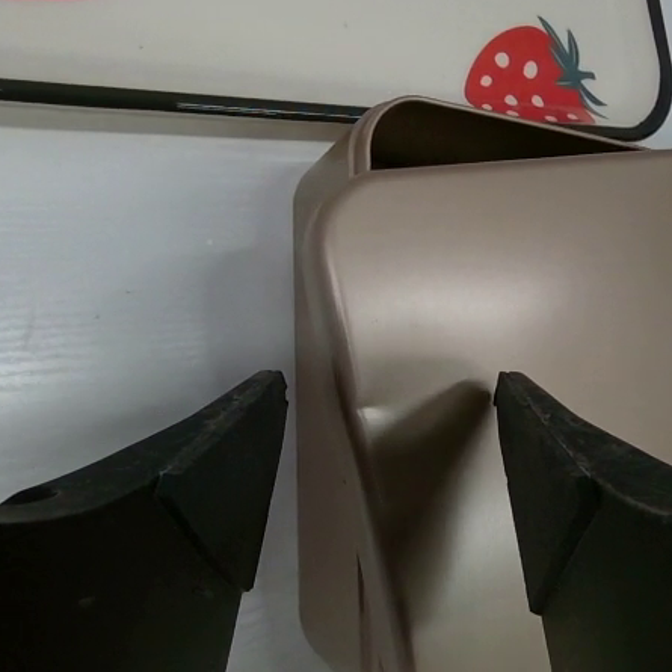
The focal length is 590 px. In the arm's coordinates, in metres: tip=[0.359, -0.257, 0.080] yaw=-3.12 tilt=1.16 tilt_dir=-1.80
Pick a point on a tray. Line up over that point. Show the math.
Tray: pixel (310, 33)
Where the gripper would land: (390, 382)
Gap right in the picture ≈ -0.006 m
Gap up in the picture ≈ 0.136 m
Picture right, in the arm's axes = (cos(yaw), sin(yaw)) = (cos(-3.12), sin(-3.12)) = (-1.000, -0.022)
Picture up, in the arm's axes = (-sin(yaw), cos(yaw)) = (0.022, -1.000)
Move = gap right * picture right + gap up * picture up = -0.006 * (-1.000, -0.022) + 0.136 * (0.022, -1.000) = (0.009, -0.136) m
Target = tip + move = (0.359, -0.257) + (0.009, -0.136) = (0.368, -0.393) m
Distance to move = sqrt(0.009^2 + (-0.136)^2) = 0.136 m
Lined up before the move (within 0.02 m)? 0.136 >= 0.02, so no
